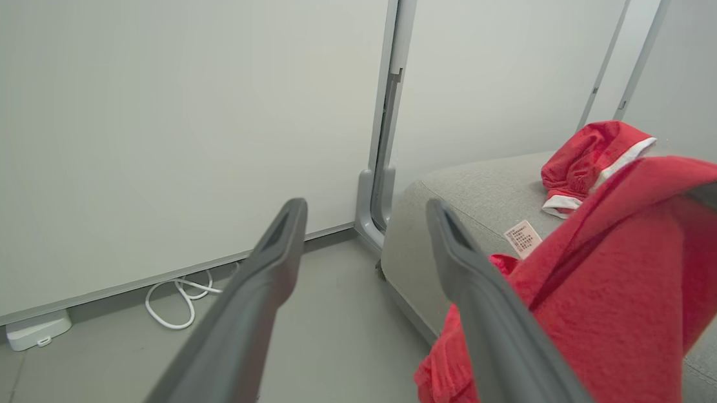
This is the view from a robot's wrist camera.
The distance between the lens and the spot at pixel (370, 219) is 90.2 cm.
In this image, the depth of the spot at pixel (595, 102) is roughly 121.8 cm.
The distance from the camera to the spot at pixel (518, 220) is 44.0 cm.
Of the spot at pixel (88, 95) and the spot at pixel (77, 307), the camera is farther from the spot at pixel (77, 307).
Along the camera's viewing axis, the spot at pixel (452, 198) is 51.6 cm out.
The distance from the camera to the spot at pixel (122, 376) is 55.8 cm.
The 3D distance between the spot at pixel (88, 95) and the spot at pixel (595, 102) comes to 160.4 cm.
